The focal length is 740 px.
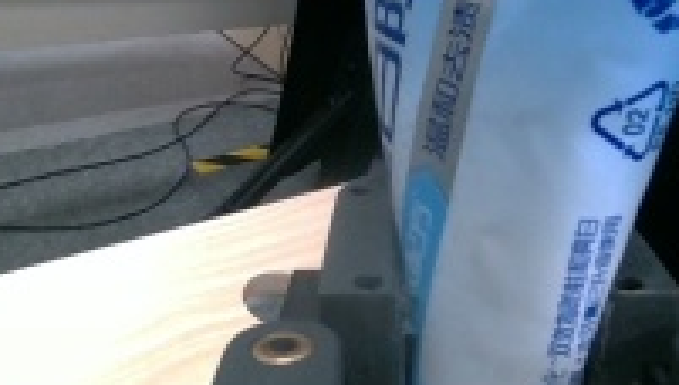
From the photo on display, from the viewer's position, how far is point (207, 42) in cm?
222.1

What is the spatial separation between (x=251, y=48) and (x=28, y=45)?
773 millimetres

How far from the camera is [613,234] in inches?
2.74

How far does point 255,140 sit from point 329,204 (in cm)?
137.1

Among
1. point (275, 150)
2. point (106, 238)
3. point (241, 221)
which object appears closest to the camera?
point (241, 221)

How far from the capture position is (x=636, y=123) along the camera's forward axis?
0.212 feet

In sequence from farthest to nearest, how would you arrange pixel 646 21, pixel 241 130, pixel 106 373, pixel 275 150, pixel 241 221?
1. pixel 241 130
2. pixel 275 150
3. pixel 241 221
4. pixel 106 373
5. pixel 646 21

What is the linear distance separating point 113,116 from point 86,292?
145.0 centimetres

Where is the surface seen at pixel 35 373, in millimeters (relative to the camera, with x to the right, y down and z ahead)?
(-146, 87, 367)

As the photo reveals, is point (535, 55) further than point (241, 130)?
No

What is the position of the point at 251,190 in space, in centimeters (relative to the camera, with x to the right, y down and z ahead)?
(-18.1, -0.4, 156.2)

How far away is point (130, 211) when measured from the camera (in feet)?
5.053

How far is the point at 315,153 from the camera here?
156.4 centimetres

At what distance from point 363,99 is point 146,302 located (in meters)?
1.127

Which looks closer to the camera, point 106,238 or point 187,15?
point 106,238

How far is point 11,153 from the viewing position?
5.197 feet

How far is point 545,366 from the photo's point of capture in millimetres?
75

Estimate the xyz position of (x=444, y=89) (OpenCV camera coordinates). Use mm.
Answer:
(10, -10, 69)

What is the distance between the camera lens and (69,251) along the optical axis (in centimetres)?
139.6

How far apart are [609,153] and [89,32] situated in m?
1.595

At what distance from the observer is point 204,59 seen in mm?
2137

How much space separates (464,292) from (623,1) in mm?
32

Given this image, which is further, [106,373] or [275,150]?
[275,150]
